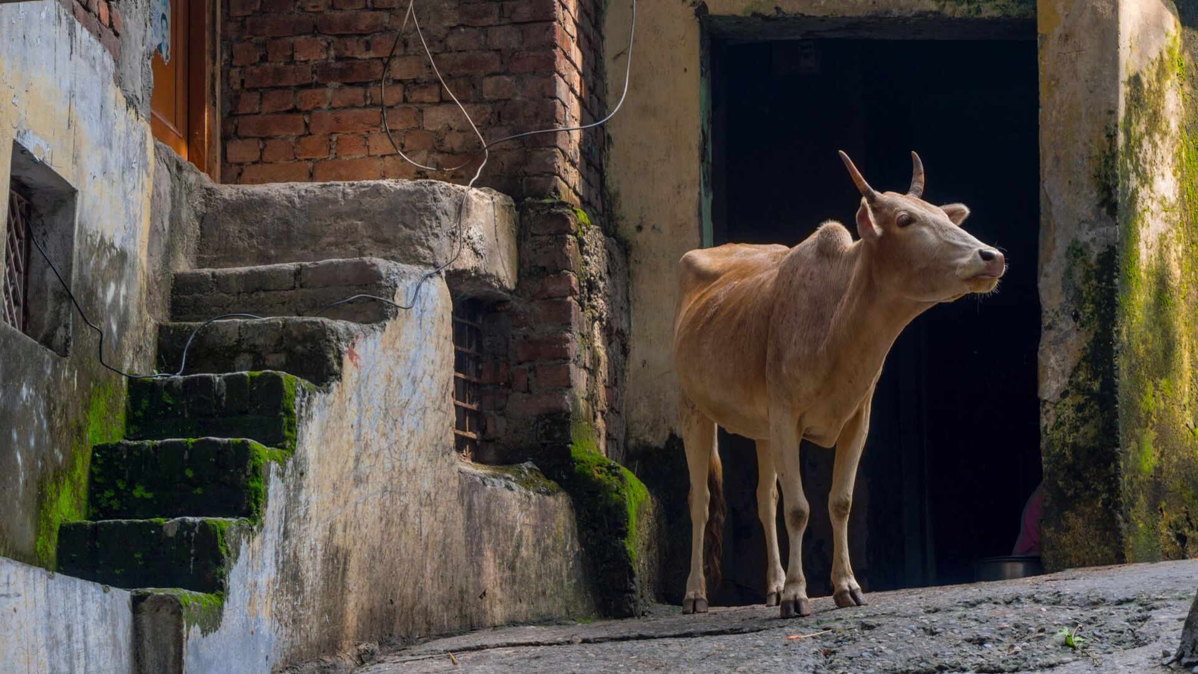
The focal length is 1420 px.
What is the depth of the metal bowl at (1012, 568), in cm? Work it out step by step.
Edge pixels: (973, 570), (1042, 564)
Actual span: about 36.8 cm
Apparent span = sqrt((1042 - 973)^2 + (570 - 564)^2) = 69 px
Distance from the camera = focal length * actual span / apparent span = 1420 * 36.8 / 69 = 757.3 cm
